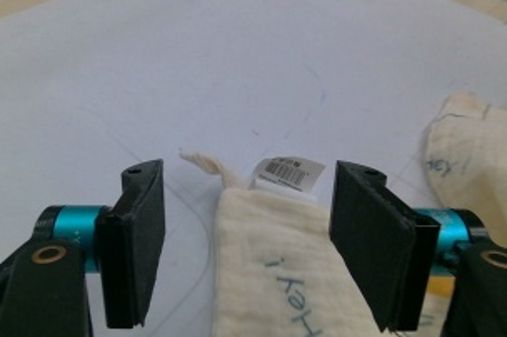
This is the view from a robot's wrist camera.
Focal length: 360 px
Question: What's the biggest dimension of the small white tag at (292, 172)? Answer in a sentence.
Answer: Judging from the image, the small white tag at (292, 172) is about 2.9 centimetres long.

